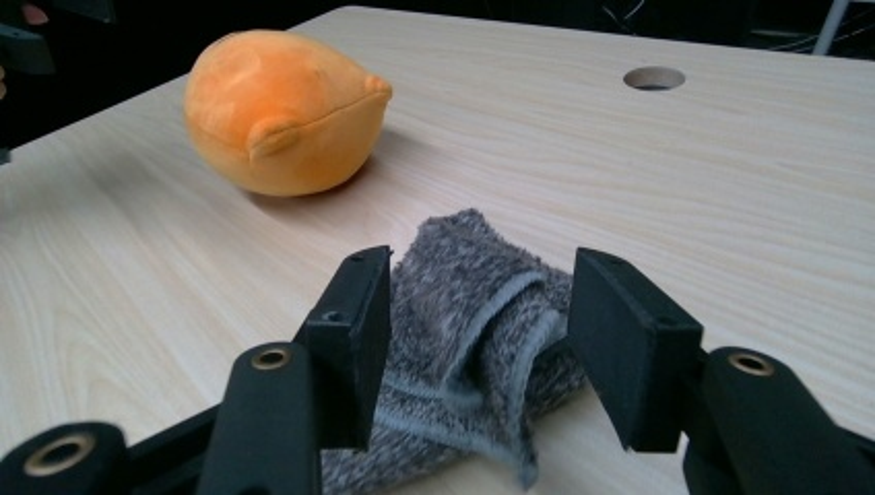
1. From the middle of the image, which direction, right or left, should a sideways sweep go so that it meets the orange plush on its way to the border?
left
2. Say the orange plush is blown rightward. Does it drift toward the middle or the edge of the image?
the middle
